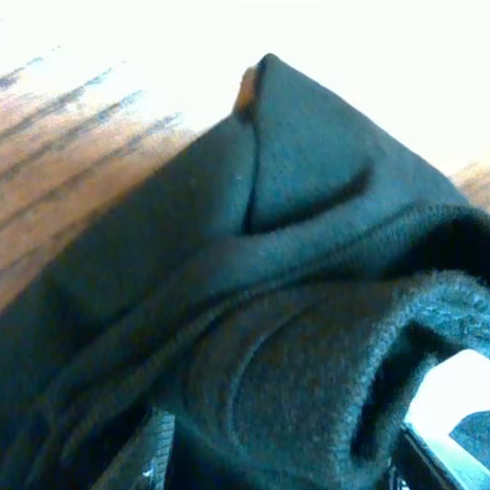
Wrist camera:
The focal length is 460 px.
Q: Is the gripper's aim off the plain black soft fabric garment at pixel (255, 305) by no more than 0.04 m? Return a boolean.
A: True
